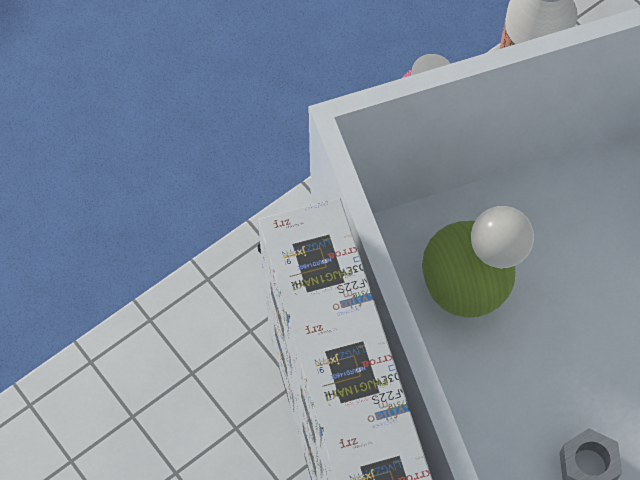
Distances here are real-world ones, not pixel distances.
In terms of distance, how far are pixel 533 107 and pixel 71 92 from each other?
4.074 ft

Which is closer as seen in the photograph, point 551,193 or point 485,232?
point 485,232

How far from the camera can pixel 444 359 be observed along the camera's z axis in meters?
1.052

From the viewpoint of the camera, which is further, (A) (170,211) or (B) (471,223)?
(A) (170,211)

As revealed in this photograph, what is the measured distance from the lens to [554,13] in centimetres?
102.6

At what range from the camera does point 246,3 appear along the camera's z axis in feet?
7.270

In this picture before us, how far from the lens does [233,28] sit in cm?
219.7

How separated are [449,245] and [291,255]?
0.604ft

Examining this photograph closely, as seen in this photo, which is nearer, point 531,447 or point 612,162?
point 531,447

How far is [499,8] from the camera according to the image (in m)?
2.209

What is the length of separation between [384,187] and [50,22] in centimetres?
126.1

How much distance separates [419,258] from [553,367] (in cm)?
13.0

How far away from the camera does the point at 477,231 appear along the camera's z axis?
38.74 inches

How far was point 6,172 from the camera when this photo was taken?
209.3cm

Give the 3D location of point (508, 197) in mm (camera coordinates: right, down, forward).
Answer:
(146, -33, 1108)

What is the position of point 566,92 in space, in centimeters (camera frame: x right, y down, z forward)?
(17.8, -10.6, 103.0)

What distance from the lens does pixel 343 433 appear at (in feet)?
2.697
